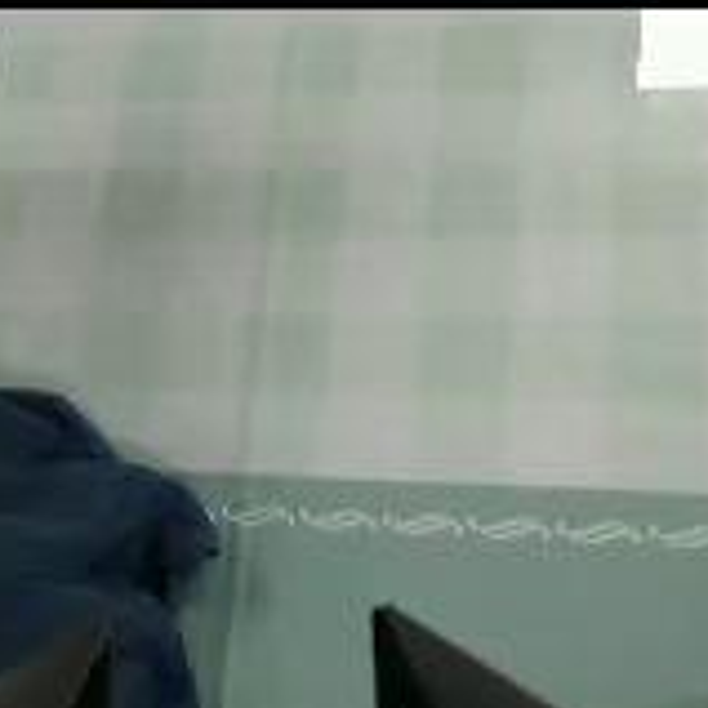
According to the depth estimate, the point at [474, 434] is 44.5 cm from the camera.
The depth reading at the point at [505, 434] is 44.4 cm.
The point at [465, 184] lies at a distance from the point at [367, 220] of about 4.8 cm.
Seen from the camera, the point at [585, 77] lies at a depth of 50.7 cm.
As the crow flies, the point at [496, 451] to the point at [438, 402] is 3.3 cm.
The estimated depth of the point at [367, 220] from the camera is 49.1 cm.
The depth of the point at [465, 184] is 49.3 cm.
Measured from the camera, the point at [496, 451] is 44.1 cm away.
